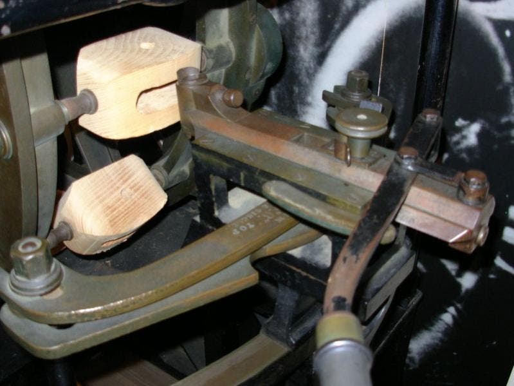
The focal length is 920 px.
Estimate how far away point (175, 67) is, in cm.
113.6
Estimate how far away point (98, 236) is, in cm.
113.8
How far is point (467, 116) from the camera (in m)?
1.484
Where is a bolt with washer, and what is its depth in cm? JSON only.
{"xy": [33, 267], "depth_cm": 101.2}
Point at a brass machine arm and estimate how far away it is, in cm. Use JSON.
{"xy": [321, 164], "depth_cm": 104.8}
